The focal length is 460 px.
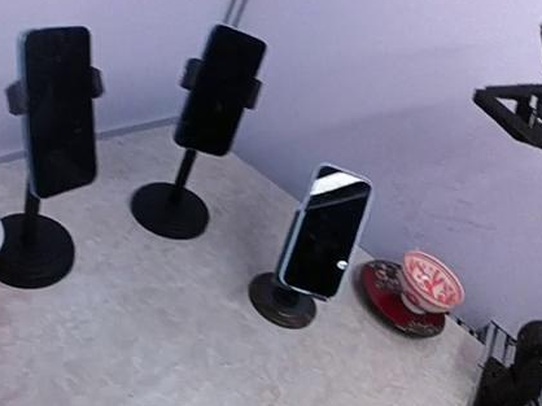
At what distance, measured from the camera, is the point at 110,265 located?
51.2cm

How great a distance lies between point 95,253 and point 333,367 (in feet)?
1.04

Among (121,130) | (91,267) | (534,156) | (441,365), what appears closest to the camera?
(91,267)

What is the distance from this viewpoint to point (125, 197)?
62.8cm

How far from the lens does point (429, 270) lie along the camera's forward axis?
70.6 centimetres

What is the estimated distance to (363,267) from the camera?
2.285ft

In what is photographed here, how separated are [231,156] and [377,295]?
0.38 meters

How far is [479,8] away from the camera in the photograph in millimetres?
645

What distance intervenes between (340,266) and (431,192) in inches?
12.91

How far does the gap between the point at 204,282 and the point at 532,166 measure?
54.7cm

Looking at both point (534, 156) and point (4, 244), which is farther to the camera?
point (534, 156)

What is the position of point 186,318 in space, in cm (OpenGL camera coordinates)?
(-9.5, -12.9, -49.6)

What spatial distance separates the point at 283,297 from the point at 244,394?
6.27 inches

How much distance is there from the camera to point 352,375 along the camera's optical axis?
0.52m

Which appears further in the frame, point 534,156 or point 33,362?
point 534,156

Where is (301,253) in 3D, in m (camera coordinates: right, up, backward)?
(0.035, -0.057, -0.522)

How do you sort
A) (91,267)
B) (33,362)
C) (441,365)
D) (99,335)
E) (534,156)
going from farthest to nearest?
(534,156), (441,365), (91,267), (99,335), (33,362)

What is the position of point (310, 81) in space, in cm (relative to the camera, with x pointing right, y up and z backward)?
(7.5, 22.7, -83.6)

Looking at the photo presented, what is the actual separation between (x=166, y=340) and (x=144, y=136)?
1.449 ft

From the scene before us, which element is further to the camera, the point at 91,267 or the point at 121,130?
the point at 121,130

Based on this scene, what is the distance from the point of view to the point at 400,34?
0.73 m

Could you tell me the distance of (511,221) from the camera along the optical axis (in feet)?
2.32

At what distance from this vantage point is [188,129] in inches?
19.83
